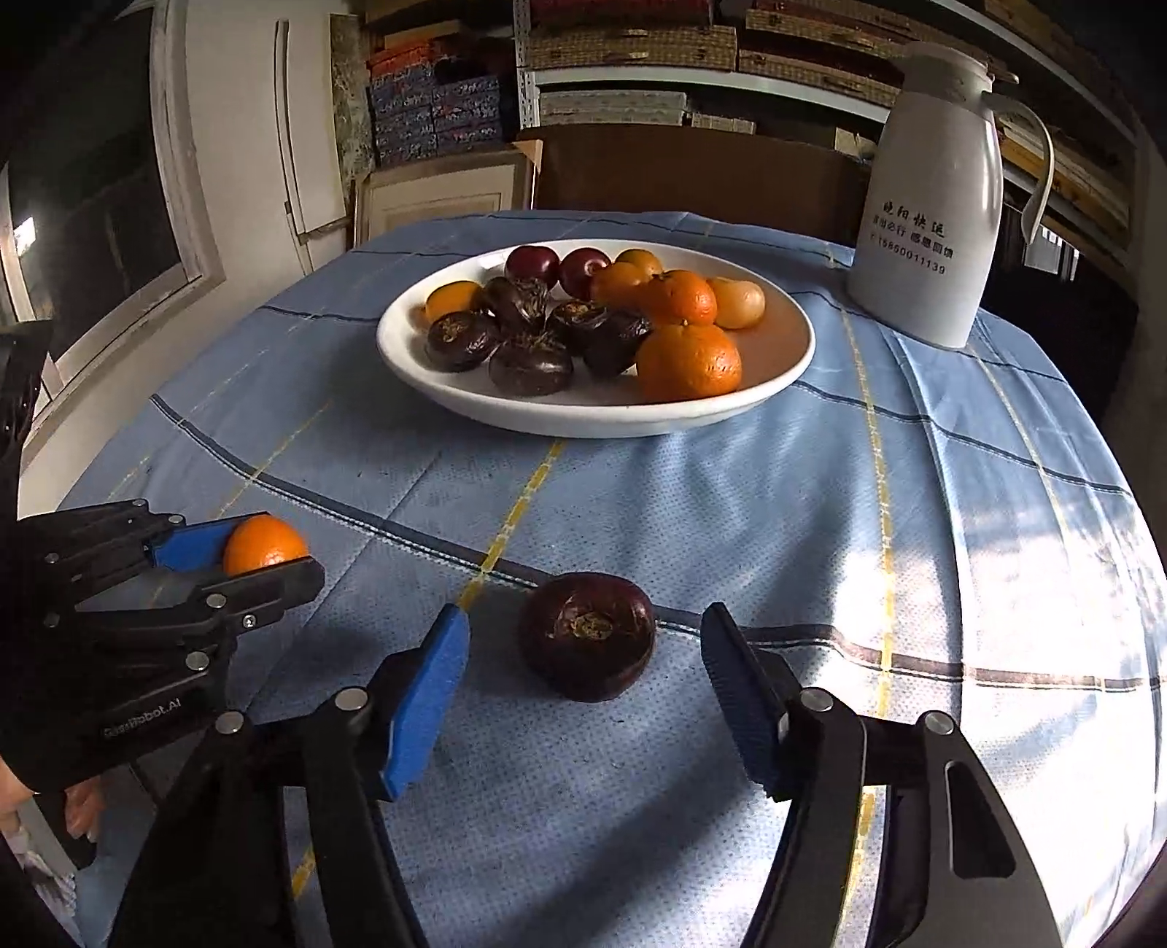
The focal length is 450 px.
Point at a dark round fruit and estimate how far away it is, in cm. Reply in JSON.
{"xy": [585, 626], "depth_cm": 12.5}
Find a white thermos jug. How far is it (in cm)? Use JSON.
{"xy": [913, 267], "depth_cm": 26.9}
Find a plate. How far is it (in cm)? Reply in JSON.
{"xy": [780, 347], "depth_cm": 23.1}
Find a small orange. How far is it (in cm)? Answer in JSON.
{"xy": [261, 541], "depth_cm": 13.2}
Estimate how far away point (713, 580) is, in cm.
15.5
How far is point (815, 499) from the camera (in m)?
0.179
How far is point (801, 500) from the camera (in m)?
0.179
